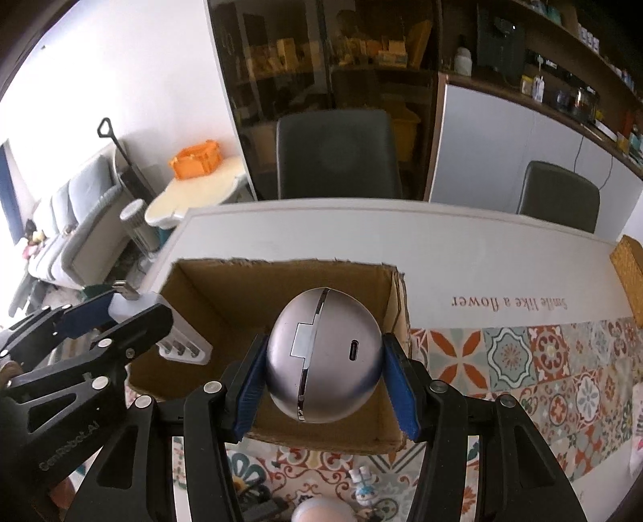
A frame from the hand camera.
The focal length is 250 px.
### Edge to edge, how wide is the silver egg-shaped case? Tell me briefly.
For the silver egg-shaped case, the width is 5.1 cm.

### Which is closer: the white desk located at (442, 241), the silver egg-shaped case? Use a full sentence.
The nearer to the camera, of the white desk and the silver egg-shaped case, is the silver egg-shaped case.

### Please compute the straight-line distance between the white desk and the silver egg-shaped case located at (324, 357). Use a full sentence.
Between the white desk and the silver egg-shaped case, the distance is 40.8 cm.

